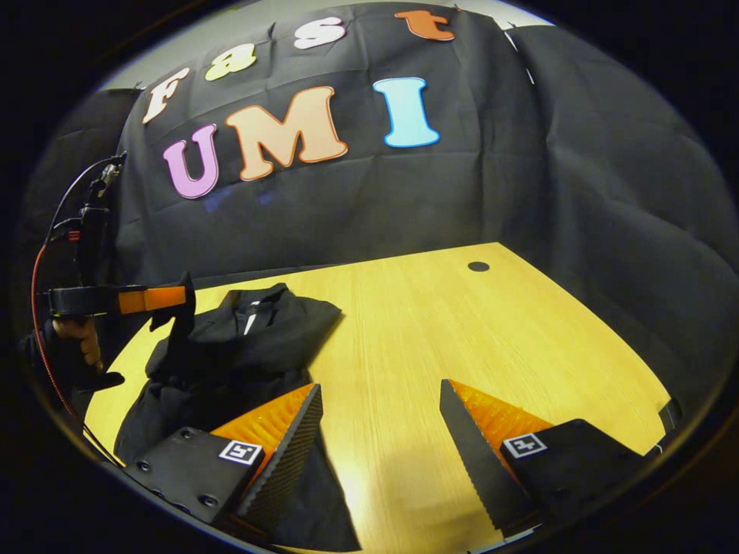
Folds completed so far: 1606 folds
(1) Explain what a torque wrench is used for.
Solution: A torque wrench is used to tighten a bolt or nut to a specific torque.
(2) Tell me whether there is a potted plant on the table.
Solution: No, there is no potted plant on the table.
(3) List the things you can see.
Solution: I can see a wooden table, a black garment, gripper jaws with orange parts, a hand holding another device, a dark curtain and colourful letters.
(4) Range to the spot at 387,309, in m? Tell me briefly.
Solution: 0.493 m from the camera.
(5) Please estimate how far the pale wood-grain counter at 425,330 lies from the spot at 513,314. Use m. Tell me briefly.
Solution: About 0.171 m.
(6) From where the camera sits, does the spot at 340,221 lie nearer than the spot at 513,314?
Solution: no
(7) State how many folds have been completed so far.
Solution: 1606 folds
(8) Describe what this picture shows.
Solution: A wide fisheye view shows a gripper over a light wooden table with a black garment lying on it, a hand-held device at the left, and colourful letters on a dark curtain behind.
